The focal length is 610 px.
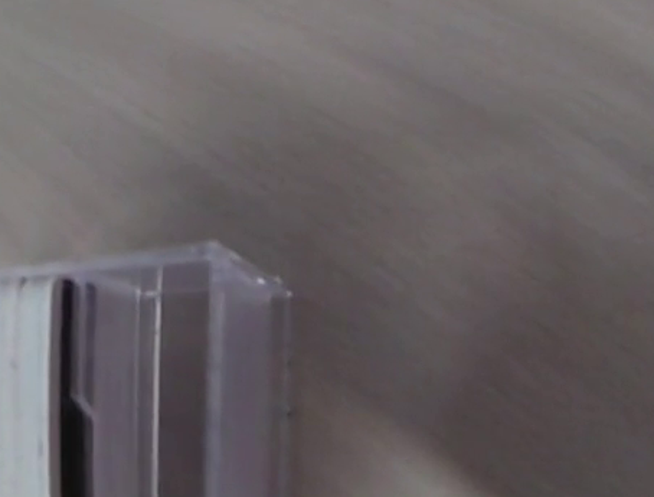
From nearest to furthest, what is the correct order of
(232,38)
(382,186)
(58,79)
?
(382,186) → (232,38) → (58,79)

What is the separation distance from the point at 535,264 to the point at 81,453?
94mm

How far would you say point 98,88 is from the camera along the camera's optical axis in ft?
0.583

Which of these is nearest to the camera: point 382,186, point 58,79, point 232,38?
point 382,186

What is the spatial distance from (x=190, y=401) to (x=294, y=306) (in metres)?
0.033

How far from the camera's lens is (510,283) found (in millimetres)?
122

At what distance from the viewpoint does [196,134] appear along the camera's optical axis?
0.159 metres

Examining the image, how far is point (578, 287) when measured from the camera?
11.7cm

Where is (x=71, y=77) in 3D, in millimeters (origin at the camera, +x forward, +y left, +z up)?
(184, 84, 58)

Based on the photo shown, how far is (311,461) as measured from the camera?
13.3cm

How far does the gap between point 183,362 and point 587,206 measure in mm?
97

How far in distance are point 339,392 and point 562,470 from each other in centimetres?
5.3

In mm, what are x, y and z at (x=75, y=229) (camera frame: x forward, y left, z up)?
(173, 76, 6)

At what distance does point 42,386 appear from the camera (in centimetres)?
8.7

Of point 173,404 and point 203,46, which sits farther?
point 203,46

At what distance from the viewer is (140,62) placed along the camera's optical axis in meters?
0.172

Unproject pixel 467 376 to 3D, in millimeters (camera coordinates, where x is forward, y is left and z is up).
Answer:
(123, -30, -27)

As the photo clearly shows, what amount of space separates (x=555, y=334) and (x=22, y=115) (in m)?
0.184

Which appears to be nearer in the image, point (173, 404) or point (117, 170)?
point (173, 404)

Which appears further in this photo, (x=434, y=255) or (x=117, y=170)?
(x=117, y=170)

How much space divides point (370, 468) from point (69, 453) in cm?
6.7

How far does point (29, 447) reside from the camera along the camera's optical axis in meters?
0.085

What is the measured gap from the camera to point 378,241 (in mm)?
135
